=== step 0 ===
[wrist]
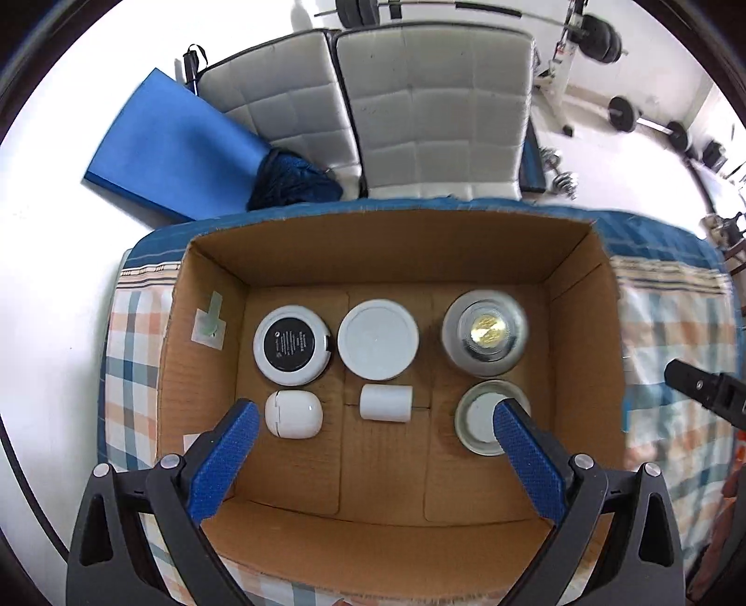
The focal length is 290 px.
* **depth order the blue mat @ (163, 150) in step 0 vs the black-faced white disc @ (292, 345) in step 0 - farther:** The blue mat.
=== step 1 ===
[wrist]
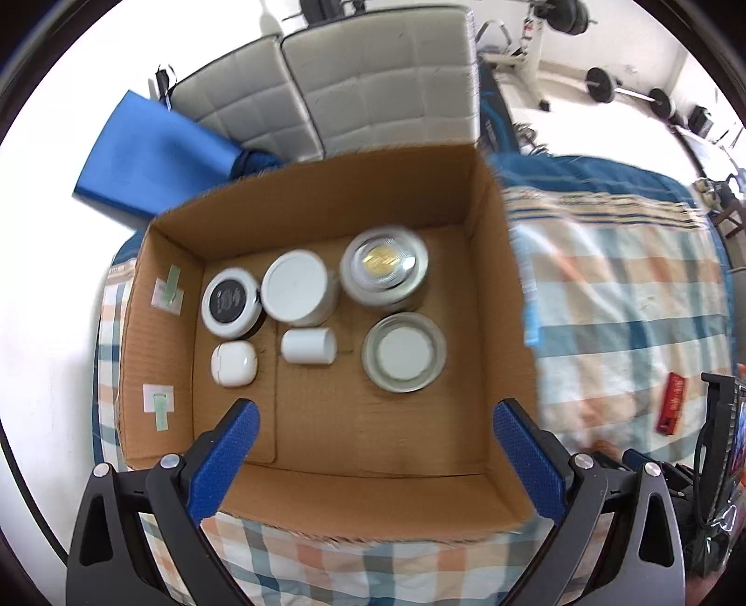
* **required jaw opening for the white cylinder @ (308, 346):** 3.3 centimetres.
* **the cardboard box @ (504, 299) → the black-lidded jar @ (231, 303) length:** 25.1 centimetres.
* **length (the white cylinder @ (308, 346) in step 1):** 5.2 centimetres.
